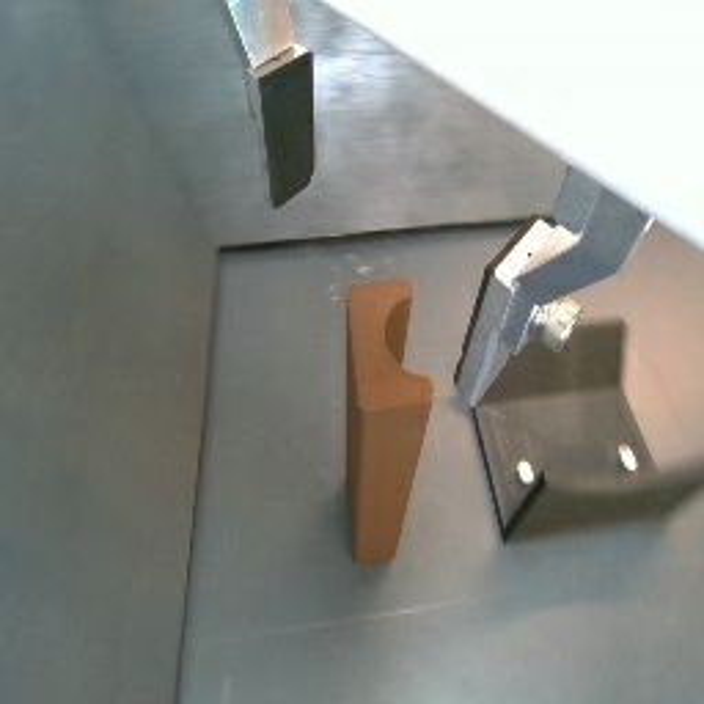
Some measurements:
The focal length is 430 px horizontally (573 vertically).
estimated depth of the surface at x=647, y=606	26.9 cm
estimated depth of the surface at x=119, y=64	37.2 cm
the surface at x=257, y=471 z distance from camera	31.0 cm
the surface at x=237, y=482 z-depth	30.6 cm
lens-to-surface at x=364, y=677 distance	25.2 cm
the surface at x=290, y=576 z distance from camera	27.8 cm
